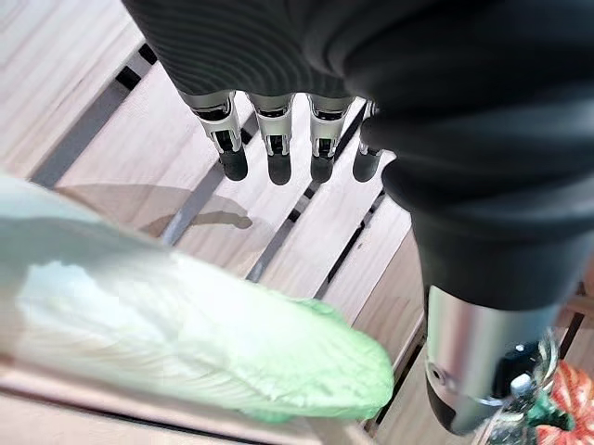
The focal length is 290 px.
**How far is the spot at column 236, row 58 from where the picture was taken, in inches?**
About 3.0 inches.

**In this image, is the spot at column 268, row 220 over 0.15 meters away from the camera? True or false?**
True.

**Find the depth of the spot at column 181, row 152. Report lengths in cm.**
About 19.7 centimeters.

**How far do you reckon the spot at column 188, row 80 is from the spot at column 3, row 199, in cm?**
About 8.5 centimeters.

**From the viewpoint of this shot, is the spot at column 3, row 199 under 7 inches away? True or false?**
True.

